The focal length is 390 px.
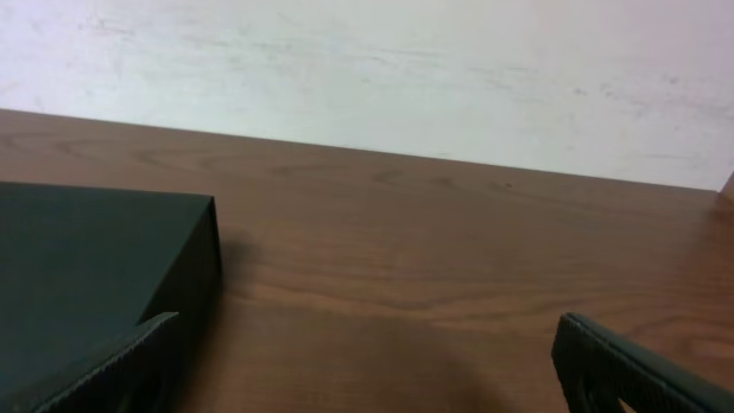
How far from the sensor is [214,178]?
0.497 metres

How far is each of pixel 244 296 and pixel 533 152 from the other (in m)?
0.488

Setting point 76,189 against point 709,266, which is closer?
point 76,189

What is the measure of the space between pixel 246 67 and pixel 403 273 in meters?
0.391

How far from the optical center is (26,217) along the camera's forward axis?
0.853 ft

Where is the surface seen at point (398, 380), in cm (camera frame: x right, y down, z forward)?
(2.3, 12.4, 27.5)

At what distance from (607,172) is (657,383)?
0.655 metres

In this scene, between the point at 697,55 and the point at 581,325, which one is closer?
the point at 581,325

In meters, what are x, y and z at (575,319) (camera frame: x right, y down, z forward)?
(0.048, 0.026, 0.088)

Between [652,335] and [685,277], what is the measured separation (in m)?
0.129

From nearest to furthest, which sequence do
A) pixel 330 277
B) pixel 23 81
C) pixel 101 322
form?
pixel 101 322 < pixel 330 277 < pixel 23 81

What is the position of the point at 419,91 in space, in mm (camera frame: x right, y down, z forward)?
(78, -169, 567)

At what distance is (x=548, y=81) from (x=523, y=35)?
7.7 cm

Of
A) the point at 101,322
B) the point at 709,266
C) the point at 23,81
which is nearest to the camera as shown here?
the point at 101,322

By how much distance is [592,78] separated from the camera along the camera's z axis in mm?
543

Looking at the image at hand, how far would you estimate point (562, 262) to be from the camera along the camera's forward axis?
1.358ft

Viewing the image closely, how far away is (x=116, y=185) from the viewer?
0.460 metres

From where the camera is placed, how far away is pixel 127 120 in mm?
618

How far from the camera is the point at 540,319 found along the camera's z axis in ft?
1.114

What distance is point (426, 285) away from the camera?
1.191 feet

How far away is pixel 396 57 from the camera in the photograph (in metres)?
0.544

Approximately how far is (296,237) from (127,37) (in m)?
0.415

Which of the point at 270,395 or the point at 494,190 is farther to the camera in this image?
the point at 494,190
